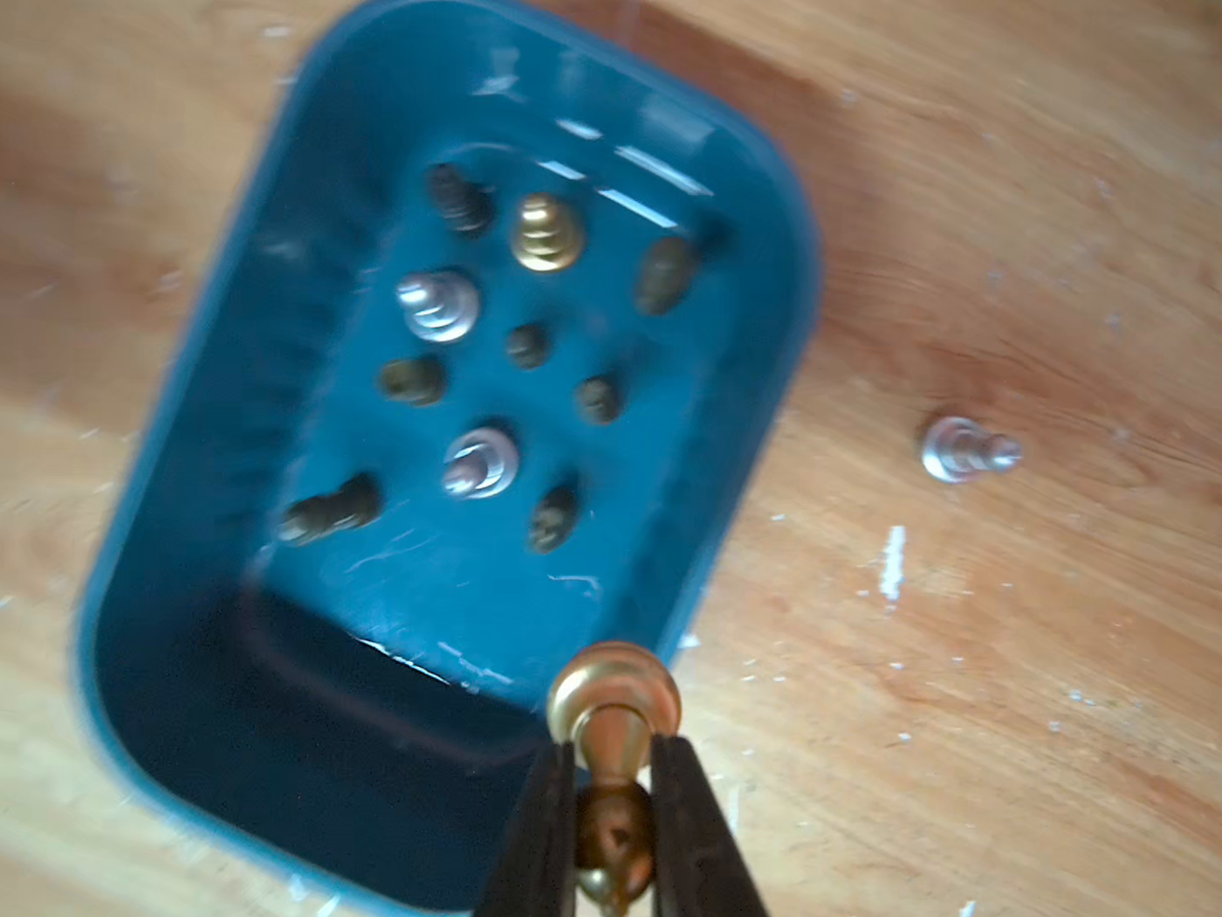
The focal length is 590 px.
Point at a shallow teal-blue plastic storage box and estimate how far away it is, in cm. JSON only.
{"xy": [177, 489], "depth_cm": 18.6}
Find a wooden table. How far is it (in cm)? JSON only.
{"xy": [1155, 652], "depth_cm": 24.3}
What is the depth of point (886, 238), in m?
0.237
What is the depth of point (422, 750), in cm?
23.2
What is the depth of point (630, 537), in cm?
23.7
